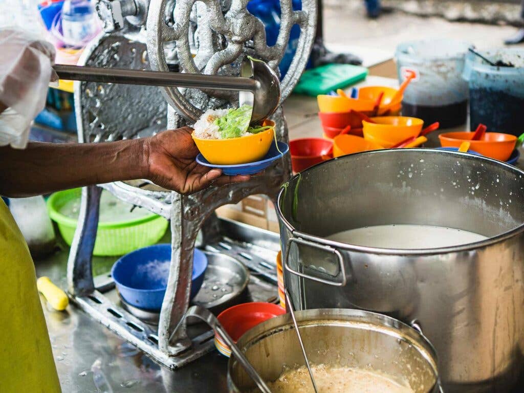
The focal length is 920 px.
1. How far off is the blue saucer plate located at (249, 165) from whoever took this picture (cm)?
138.3 cm.
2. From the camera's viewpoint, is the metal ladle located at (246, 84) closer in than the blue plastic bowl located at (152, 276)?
yes
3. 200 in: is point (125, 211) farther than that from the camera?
no
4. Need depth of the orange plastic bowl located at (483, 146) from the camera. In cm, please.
Its depth is about 168.0 cm.
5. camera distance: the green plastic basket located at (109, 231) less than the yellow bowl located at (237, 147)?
no
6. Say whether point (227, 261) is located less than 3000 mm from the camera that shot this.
yes
